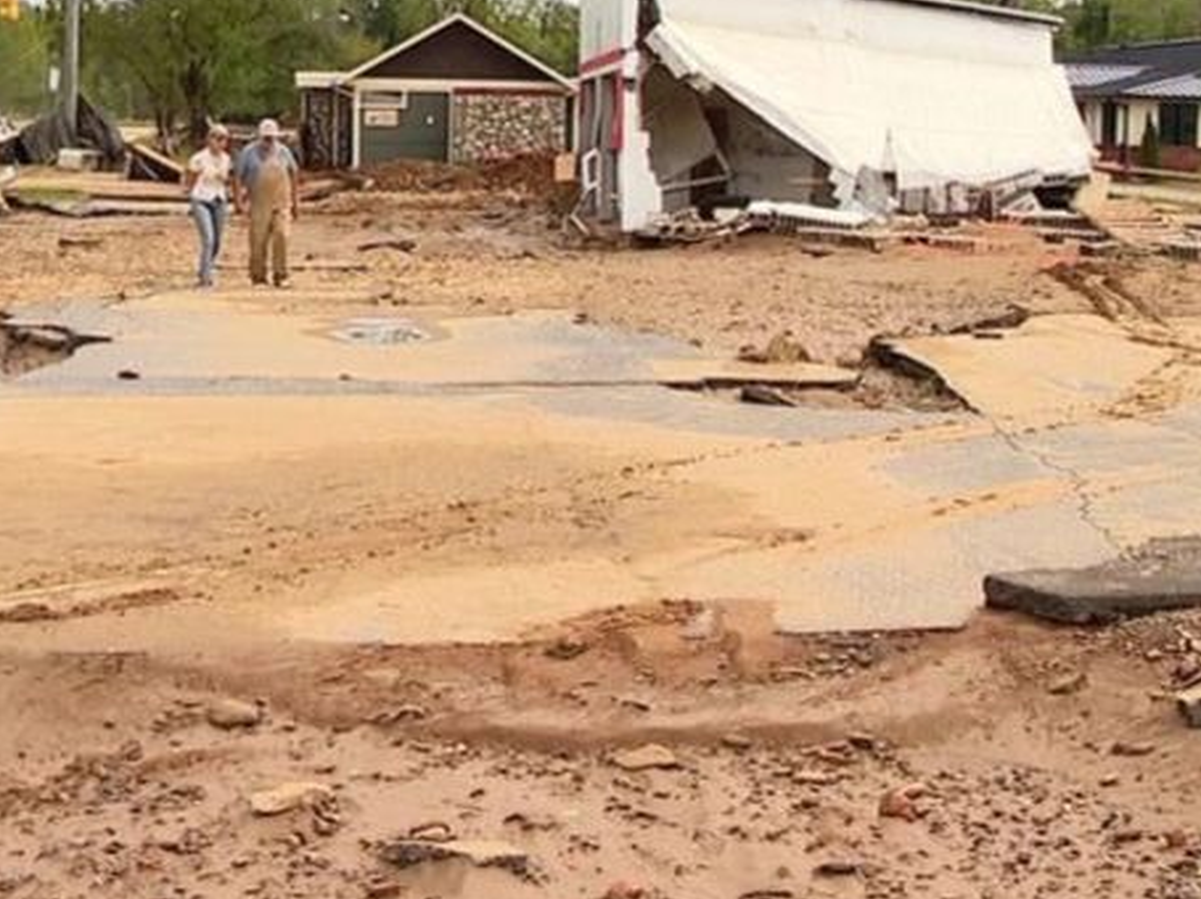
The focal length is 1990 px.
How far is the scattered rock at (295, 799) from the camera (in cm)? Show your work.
Opposite edges: (249, 810), (328, 785)
Actual span: about 21.3 cm
Span in the image = sqrt((328 - 249)^2 + (810 - 785)^2) = 83 px
Depth = focal length * actual span / span in the image = 1990 * 21.3 / 83 = 510.7 cm
